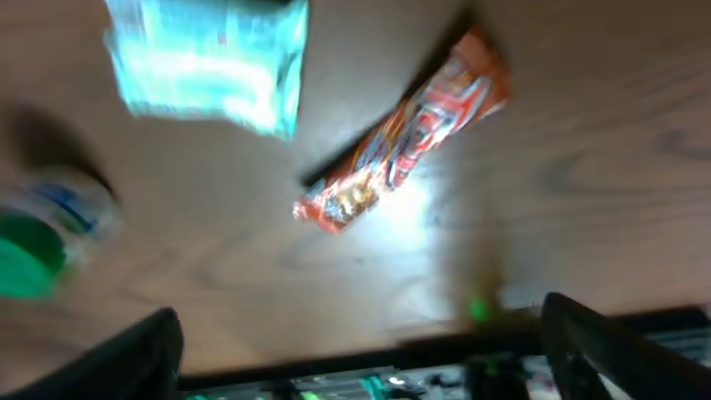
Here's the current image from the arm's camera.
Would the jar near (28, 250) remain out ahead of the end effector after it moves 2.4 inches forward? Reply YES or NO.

YES

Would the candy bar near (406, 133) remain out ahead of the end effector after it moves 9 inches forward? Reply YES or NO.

NO

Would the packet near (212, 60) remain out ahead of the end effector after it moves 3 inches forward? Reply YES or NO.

YES

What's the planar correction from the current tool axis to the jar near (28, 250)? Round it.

Left 21 centimetres and down 6 centimetres

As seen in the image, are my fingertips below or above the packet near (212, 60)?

Below

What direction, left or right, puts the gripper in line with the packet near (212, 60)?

Left

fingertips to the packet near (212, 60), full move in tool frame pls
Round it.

Left 8 centimetres, up 6 centimetres and forward 15 centimetres

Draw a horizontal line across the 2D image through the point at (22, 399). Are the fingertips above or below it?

Above

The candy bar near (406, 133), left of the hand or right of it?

Right

